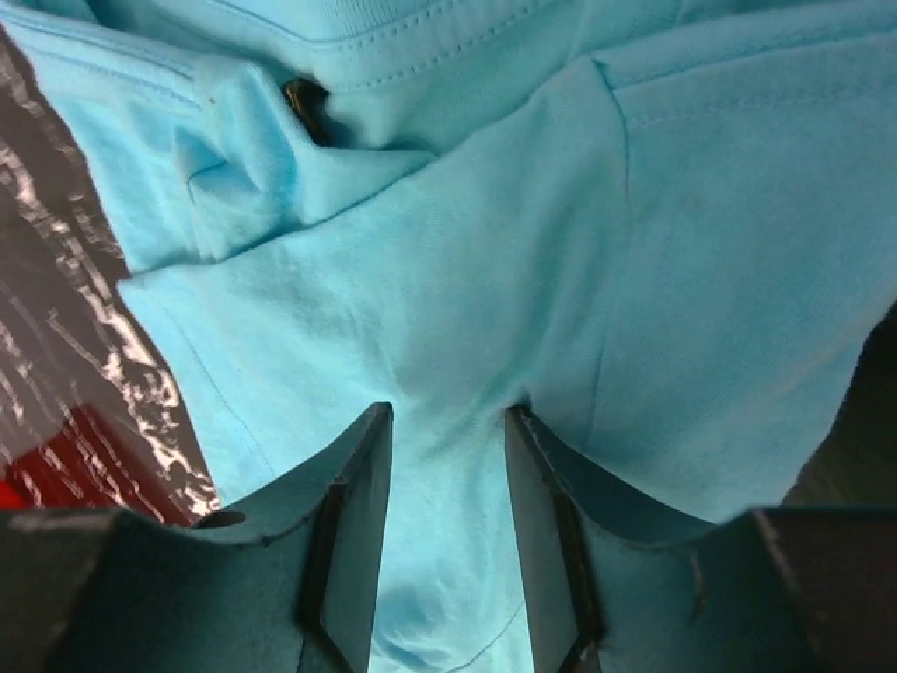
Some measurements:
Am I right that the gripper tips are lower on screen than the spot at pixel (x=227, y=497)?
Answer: No.
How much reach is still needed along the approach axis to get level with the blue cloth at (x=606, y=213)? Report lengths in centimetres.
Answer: Approx. 1.2 cm.
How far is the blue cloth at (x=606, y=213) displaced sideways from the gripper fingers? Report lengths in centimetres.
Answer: Roughly 3.3 cm right.
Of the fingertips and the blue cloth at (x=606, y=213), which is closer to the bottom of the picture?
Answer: The fingertips are nearer the bottom of the picture than the blue cloth at (x=606, y=213).
